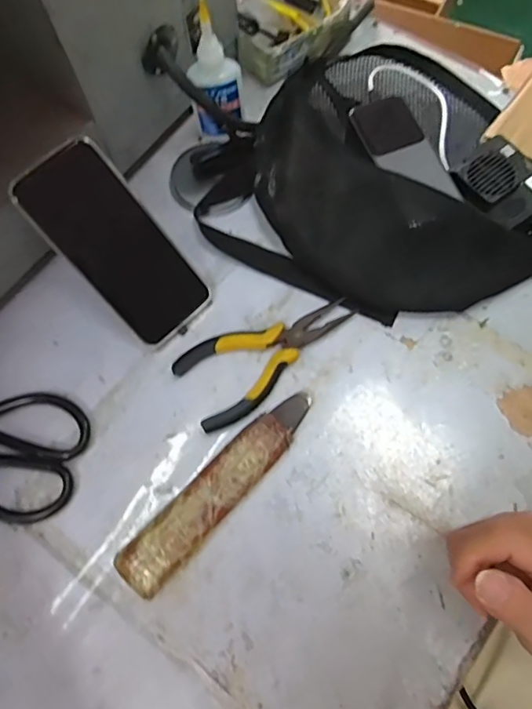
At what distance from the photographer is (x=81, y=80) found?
0.383 meters

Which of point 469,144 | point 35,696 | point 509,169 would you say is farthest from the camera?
point 469,144

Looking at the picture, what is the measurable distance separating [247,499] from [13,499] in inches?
7.19

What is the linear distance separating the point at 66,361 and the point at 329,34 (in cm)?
41.0

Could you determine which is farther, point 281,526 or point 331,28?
point 331,28

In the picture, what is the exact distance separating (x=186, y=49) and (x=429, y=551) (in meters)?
0.454

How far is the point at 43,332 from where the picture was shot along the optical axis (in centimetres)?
45.0

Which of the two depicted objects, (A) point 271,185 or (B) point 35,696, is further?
(A) point 271,185

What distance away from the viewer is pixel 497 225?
431mm

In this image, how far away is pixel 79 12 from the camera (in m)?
0.351

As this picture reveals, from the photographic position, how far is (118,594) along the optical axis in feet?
1.278

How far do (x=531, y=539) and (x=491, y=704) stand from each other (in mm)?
238

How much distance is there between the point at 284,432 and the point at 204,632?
6.11 inches

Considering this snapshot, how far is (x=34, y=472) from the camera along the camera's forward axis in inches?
16.38

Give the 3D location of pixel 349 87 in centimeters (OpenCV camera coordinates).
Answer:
(8.0, -25.4, 49.8)

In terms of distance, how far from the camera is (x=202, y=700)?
1.198 ft

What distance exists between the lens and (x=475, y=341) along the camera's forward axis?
17.39 inches

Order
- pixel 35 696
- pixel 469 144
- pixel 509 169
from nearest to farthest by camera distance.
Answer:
pixel 35 696
pixel 509 169
pixel 469 144

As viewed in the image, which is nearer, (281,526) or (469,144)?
(281,526)

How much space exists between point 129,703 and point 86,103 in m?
0.441

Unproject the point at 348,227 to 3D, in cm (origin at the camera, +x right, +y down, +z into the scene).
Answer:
(6.9, -10.7, 43.7)

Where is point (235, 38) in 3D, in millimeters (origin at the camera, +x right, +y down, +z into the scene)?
(-29, -300, 497)

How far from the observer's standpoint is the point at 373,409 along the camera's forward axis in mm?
425
